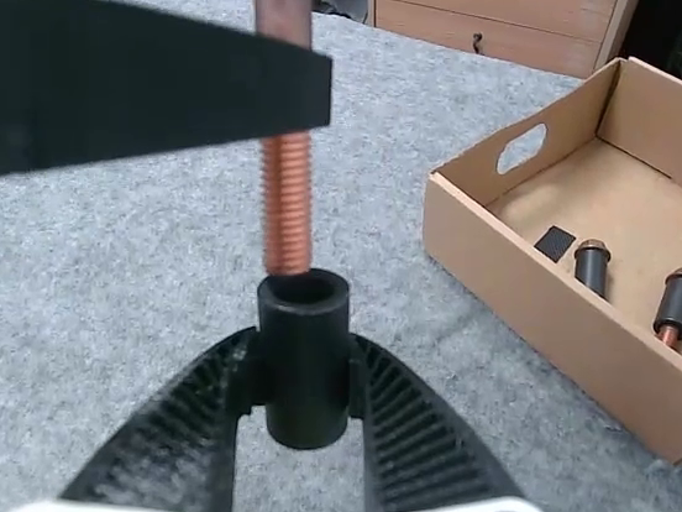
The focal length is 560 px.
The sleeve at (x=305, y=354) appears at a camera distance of 12.0 centimetres.
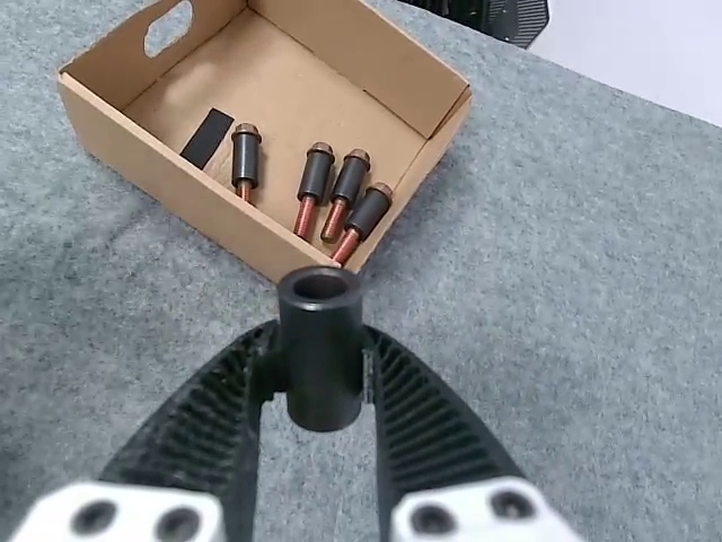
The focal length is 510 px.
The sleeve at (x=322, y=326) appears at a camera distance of 11.7 centimetres.
